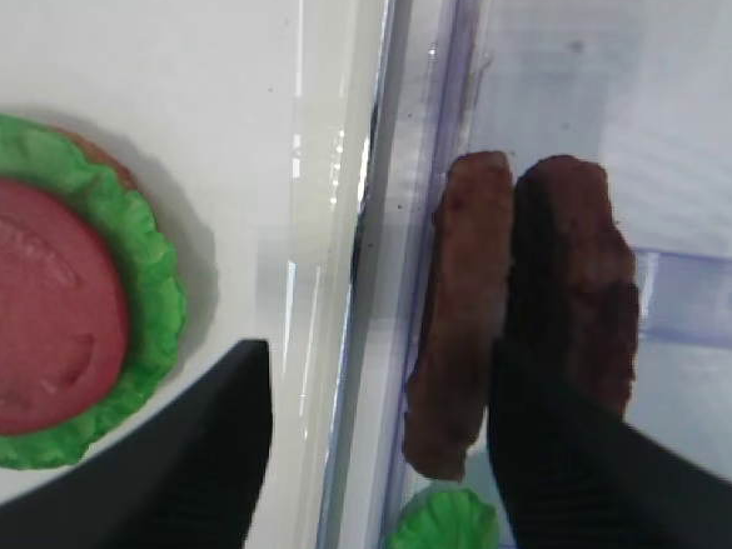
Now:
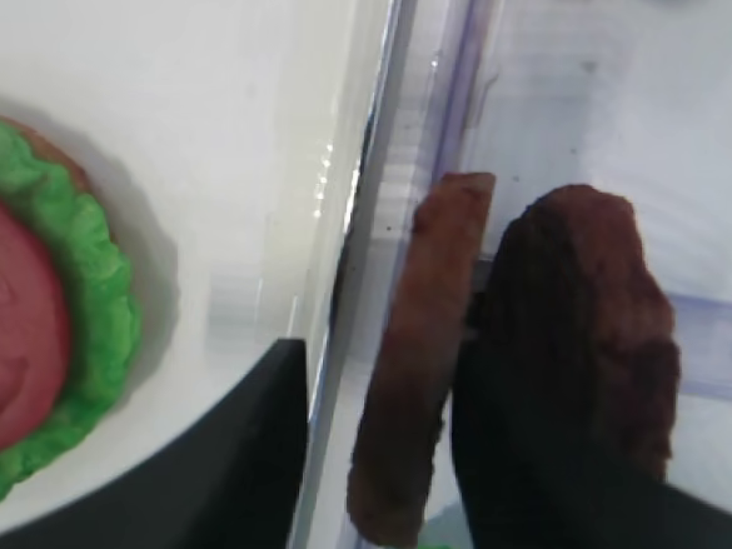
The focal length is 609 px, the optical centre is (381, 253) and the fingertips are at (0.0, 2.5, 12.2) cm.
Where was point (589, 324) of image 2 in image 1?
[564, 273]
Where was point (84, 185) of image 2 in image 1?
[130, 183]
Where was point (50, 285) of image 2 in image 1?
[108, 271]
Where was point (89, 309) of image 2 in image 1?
[142, 290]
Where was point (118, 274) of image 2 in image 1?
[164, 259]
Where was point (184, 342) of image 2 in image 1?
[226, 316]
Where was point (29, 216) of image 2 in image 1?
[86, 212]
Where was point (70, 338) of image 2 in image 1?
[128, 315]
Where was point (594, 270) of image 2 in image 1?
[569, 227]
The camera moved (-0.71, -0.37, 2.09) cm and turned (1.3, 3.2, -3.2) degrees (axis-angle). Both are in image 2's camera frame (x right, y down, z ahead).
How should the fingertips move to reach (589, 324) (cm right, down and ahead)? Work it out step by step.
Same point in image 1: (564, 273)
Lens distortion: small
Without the rotation = (564, 273) rotated by (-1.3, -3.2, 3.2) degrees = (526, 296)
Shift in x = 526 - 589 = -63 px
Pixels from centre = 526 - 381 = 145 px
Depth = (focal length * move right - pixels from centre * move ahead) / shift = (609 * (-0.71) - 145 * 2.09) / (-63) = (-432.39 - 303.05) / (-63) = -735.44 / (-63) = 11.7 cm
Right of the camera = (x - centre x) * depth / focal length = (589 - 381) * 11.7 / 609 = 4.0 cm
Down from the camera = (y - centre y) * depth / focal length = (324 - 253) * 11.7 / 609 = 1.4 cm
Offset = (right, down, depth) - fingertips = (4.0, 1.4, 11.7) - (0.0, 2.5, 12.2) = (4.0, -1.1, -0.5) cm
Between the fingers? maybe
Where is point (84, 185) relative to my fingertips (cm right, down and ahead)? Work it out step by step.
Same point in image 1: (130, 183)
Lens distortion: small
Without the rotation = (130, 183) rotated by (-1.3, -3.2, 3.2) degrees = (94, 180)
Shift in x = 94 - 84 = 10 px
Pixels from centre = 94 - 381 = -287 px
Depth = (focal length * move right - pixels from centre * move ahead) / shift = (609 * (-0.71) - (-287) * 2.09) / 10 = (-432.39 - (-599.83)) / 10 = 167.44 / 10 = 16.7 cm
Right of the camera = (x - centre x) * depth / focal length = (84 - 381) * 16.7 / 609 = -8.1 cm
Down from the camera = (y - centre y) * depth / focal length = (185 - 253) * 16.7 / 609 = -1.9 cm
Offset = (right, down, depth) - fingertips = (-8.1, -1.9, 16.7) - (0.0, 2.5, 12.2) = (-8.1, -4.4, 4.5) cm
Between the fingers? no
